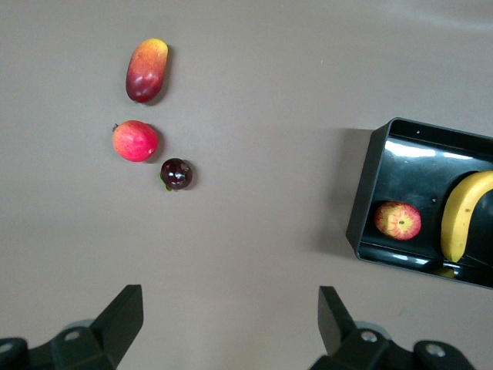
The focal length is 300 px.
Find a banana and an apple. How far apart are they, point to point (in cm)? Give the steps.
Banana: pixel (461, 218), depth ≈ 54.2 cm
Apple: pixel (397, 221), depth ≈ 52.6 cm
Offset across the image ≈ 12.8 cm
Depth offset = 54.2 − 52.6 = 1.6 cm
Distance = √(offset across the image² + depth offset²) = √(12.8² + 1.6²) = 12.9 cm
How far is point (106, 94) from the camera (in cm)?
59.9
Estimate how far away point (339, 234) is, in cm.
60.0
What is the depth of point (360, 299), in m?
0.61
